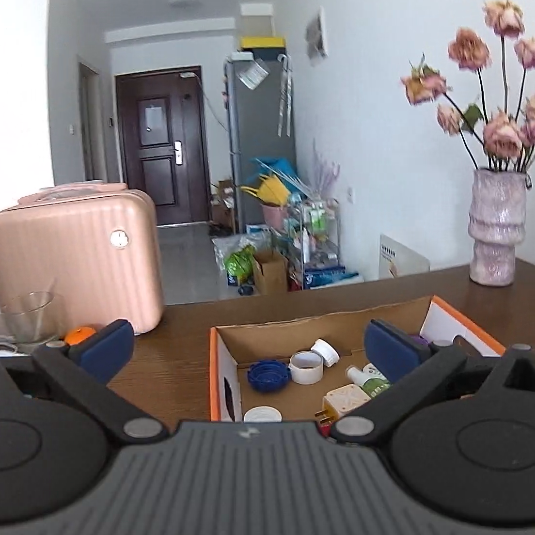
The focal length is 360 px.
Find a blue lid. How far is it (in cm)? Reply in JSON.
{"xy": [267, 376], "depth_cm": 42.7}
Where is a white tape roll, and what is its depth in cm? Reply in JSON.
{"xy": [307, 363], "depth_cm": 45.5}
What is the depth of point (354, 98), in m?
1.76
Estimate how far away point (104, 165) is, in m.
3.86
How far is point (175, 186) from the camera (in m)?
4.78
